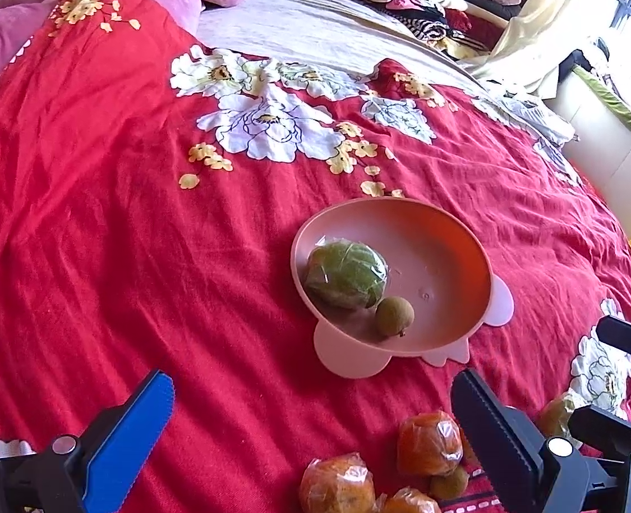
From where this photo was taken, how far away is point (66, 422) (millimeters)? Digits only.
131
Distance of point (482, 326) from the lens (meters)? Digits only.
0.237
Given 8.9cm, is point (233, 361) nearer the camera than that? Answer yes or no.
no
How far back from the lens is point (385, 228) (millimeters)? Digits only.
276
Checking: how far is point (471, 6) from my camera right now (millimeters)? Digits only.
1290
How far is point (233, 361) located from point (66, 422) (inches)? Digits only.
4.1
